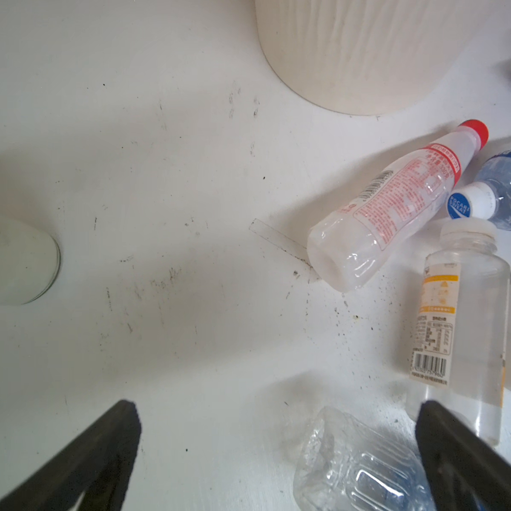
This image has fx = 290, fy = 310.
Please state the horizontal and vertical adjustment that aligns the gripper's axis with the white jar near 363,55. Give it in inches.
right: 2.8, then up: 4.7
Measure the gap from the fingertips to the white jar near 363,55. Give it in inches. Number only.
9.9
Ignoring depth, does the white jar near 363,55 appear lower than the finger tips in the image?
no
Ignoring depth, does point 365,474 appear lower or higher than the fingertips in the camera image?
lower
